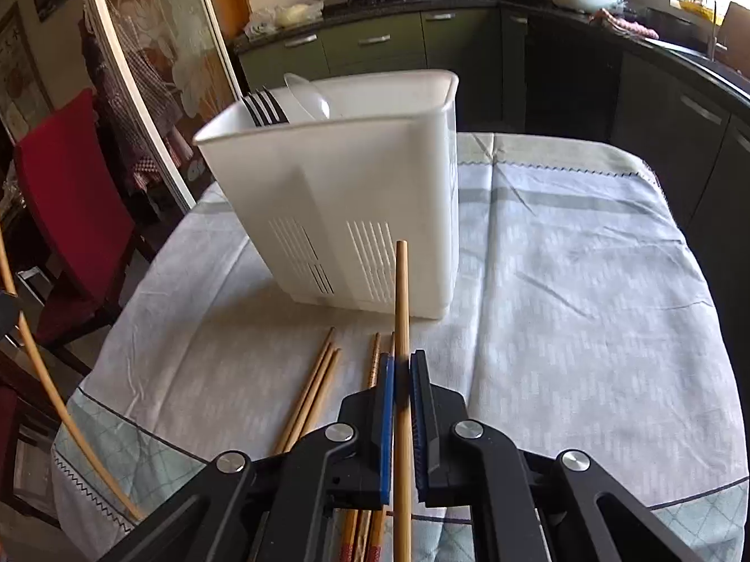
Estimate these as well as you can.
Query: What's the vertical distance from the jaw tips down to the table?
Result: 3.5 inches
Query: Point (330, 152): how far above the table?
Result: 5.5 inches
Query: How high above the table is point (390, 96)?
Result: 5.7 inches
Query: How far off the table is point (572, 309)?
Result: 0.0 inches
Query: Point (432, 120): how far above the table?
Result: 6.0 inches
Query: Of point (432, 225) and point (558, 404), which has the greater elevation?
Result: point (432, 225)
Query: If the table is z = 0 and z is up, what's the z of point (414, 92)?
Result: 5.7 inches
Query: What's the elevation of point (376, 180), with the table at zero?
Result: 4.8 inches
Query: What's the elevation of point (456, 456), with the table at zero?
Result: 4.9 inches
